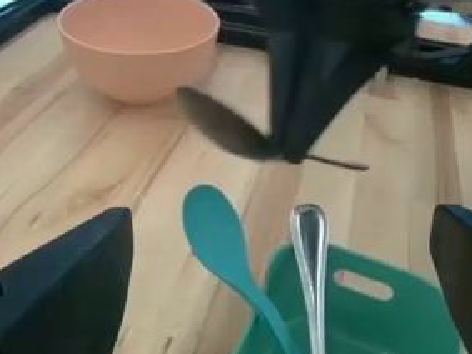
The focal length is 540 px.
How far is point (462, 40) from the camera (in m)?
0.695
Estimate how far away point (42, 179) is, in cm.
42.3
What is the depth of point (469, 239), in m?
0.093
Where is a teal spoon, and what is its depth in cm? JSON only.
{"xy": [214, 231], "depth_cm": 30.7}
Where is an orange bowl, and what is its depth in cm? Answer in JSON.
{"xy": [135, 32], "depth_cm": 56.9}
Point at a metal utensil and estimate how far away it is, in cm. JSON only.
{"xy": [307, 216], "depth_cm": 31.2}
